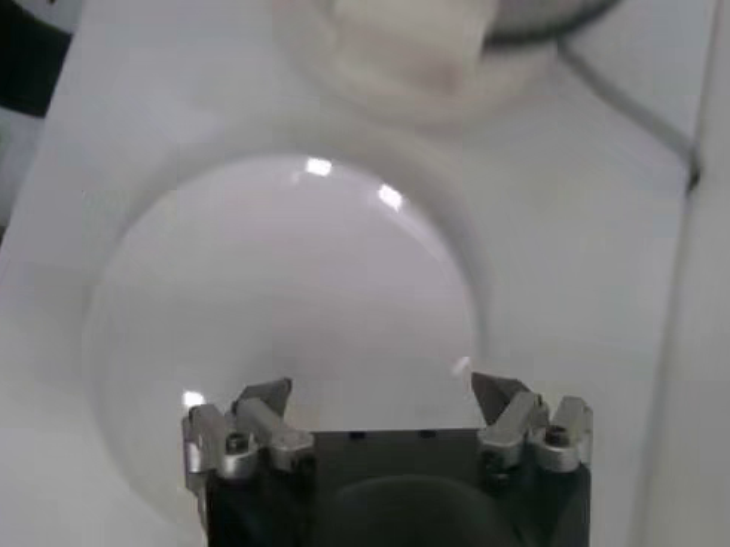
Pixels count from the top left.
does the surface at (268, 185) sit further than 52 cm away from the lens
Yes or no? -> no
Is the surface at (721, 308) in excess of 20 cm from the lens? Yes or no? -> yes
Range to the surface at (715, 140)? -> approximately 48.0 cm
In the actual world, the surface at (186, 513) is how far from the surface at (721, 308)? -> approximately 48.3 cm
